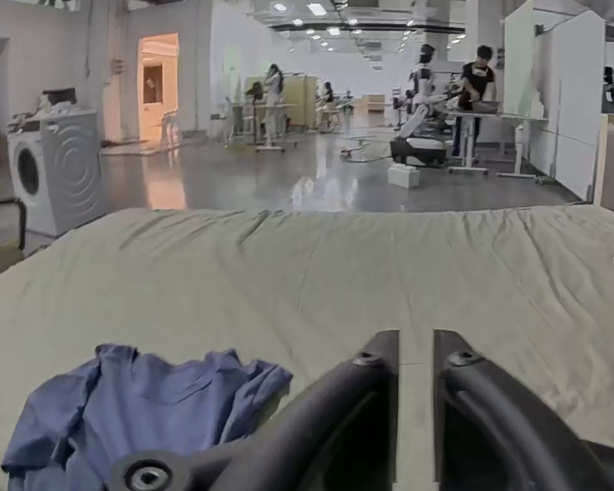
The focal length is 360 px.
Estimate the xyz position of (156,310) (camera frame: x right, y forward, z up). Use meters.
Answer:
(-0.316, 0.724, -0.140)

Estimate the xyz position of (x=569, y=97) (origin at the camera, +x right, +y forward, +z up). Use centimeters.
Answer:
(243.0, 253.8, 135.8)

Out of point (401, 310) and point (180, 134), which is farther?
point (180, 134)

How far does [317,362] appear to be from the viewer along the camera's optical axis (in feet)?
1.872

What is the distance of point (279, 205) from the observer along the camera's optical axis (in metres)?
3.177

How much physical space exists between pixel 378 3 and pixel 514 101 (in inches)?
188.71

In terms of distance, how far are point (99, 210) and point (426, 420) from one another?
2.987 metres

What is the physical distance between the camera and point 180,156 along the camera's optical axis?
18.405ft

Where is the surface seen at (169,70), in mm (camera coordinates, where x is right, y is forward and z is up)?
(-3075, 6740, 3407)

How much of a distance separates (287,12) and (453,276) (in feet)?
26.349

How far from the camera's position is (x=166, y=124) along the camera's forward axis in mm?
6344

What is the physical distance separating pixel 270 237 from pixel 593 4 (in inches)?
60.08

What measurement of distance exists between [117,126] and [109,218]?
6.984 m

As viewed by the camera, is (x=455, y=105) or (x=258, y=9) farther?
(x=258, y=9)

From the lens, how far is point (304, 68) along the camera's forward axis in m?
7.092

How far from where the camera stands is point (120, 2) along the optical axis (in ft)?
19.835

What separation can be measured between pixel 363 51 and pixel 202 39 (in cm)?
335.5

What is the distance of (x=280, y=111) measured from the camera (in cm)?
637.8

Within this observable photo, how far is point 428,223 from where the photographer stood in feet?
3.625

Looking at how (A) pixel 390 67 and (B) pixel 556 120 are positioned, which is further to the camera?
(A) pixel 390 67

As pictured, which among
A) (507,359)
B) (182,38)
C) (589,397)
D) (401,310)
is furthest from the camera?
(182,38)

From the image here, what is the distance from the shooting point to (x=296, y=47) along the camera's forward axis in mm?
7004

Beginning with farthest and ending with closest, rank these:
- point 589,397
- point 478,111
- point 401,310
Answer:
point 478,111 → point 401,310 → point 589,397
